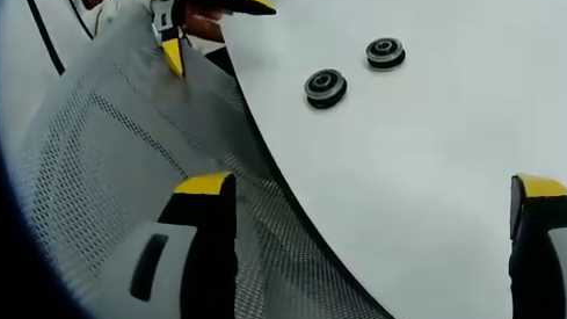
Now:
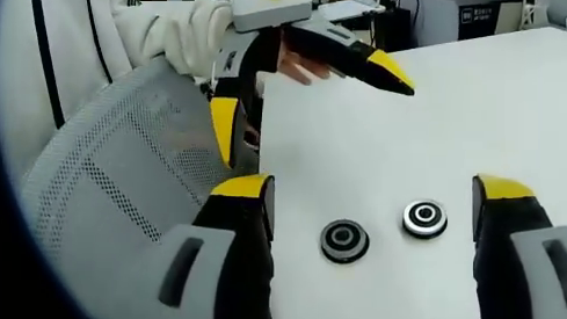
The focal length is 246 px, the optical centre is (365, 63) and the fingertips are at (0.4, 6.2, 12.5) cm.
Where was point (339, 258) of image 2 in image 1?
[323, 99]
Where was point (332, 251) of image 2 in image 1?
[316, 94]
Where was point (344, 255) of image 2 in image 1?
[327, 95]
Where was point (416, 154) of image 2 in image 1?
[364, 21]
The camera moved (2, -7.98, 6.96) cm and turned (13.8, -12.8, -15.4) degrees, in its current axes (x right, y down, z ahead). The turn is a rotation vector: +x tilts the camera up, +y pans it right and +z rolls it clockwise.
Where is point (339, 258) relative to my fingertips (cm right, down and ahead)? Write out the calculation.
Match in image 1: (323, 99)
Lens distortion: too large to triangulate
Depth by eye ≈ 15.8 cm
Right of the camera ≈ -2.3 cm
Down from the camera ≈ 16.3 cm
Offset = (right, down, depth) − fingertips = (-2.3, 16.3, 15.8) − (0.4, 6.2, 12.5) = (-2.7, 10.1, 3.3) cm
Is that point where the fingertips would close? no
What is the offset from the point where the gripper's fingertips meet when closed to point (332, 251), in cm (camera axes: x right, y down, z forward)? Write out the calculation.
Match in image 1: (316, 94)
Lens distortion: too large to triangulate
Depth by eye ≈ 16.3 cm
Right of the camera ≈ -2.9 cm
Down from the camera ≈ 15.9 cm
Offset = (right, down, depth) − fingertips = (-2.9, 15.9, 16.3) − (0.4, 6.2, 12.5) = (-3.3, 9.7, 3.8) cm
Is that point where the fingertips would close? no
